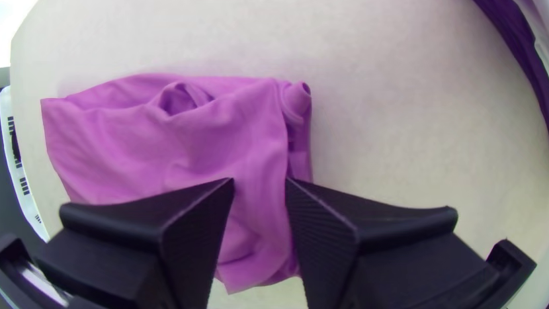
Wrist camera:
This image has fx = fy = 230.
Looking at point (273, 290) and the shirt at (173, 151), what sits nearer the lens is the shirt at (173, 151).
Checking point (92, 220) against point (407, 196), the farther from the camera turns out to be point (407, 196).
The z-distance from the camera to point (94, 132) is one hundred forty-five millimetres.
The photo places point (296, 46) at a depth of one hundred thirty-four millimetres.
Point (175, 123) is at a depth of one hundred twenty-five millimetres.
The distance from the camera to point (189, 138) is one hundred twenty-five millimetres.
